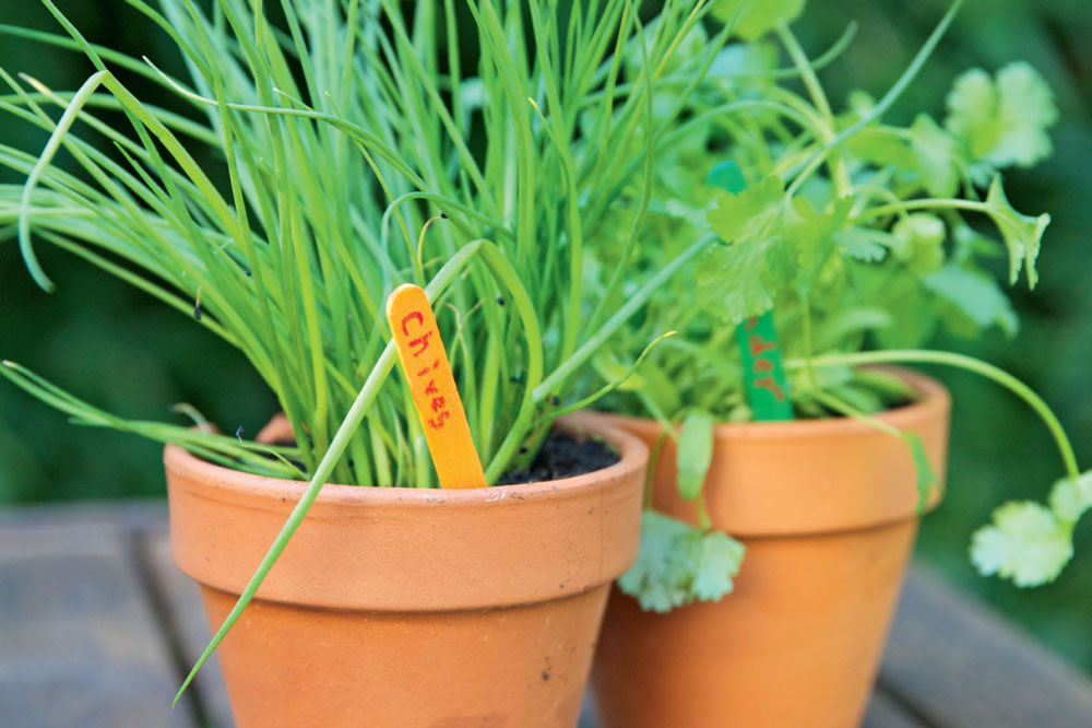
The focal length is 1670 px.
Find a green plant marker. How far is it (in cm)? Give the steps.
Position in the image: (756, 332)
Edge pixels: (723, 162), (773, 420)
Size in pixels = sqrt((773 - 723)^2 + (420 - 162)^2) = 263 px
Actual size ≈ 7.5 cm
Distance from the camera = focal length * actual size / size in pixels = 1670 * 7.5 / 263 = 47.6 cm
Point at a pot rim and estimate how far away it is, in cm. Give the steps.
Position in the image: (425, 494)
Edge pixels: (169, 468), (644, 455)
Size in pixels = sqrt((644 - 169)^2 + (468 - 455)^2) = 475 px
Actual size ≈ 11.2 cm
Distance from the camera = focal length * actual size / size in pixels = 1670 * 11.2 / 475 = 39.4 cm
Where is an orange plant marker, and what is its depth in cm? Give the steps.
Position in the image: (432, 388)
Edge pixels: (400, 285), (465, 486)
Size in pixels = sqrt((465 - 400)^2 + (486 - 285)^2) = 211 px
Actual size ≈ 4.9 cm
Distance from the camera = focal length * actual size / size in pixels = 1670 * 4.9 / 211 = 38.8 cm
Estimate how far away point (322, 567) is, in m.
0.385
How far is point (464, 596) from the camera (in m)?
0.387
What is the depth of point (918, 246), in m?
0.496
